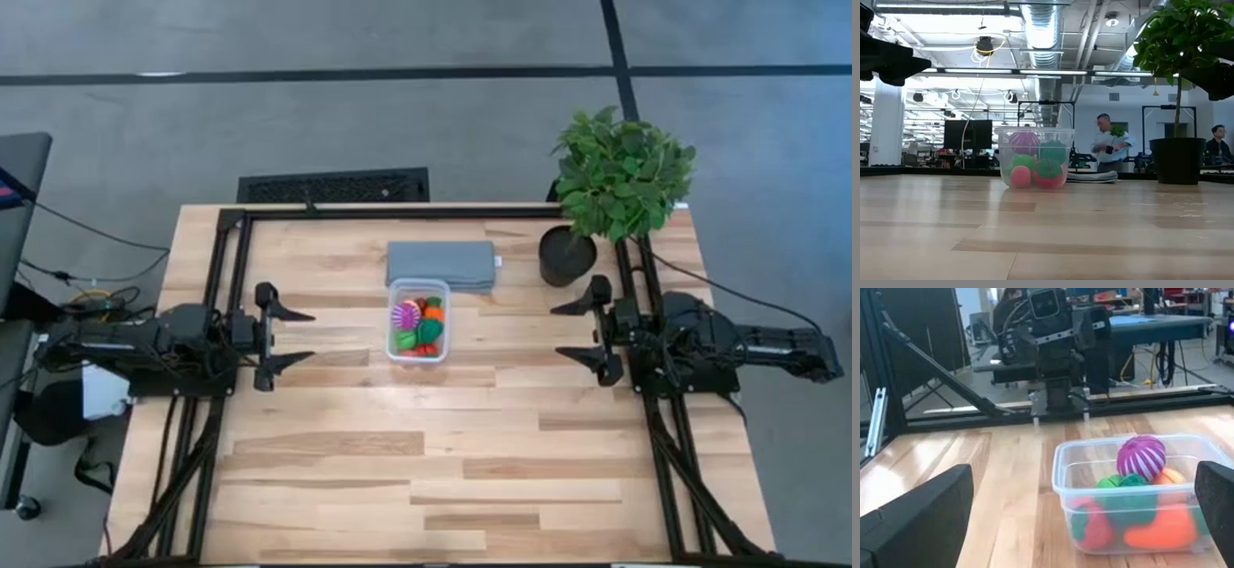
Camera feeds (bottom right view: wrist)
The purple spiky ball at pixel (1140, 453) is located 28 cm from the end effector's fingertips.
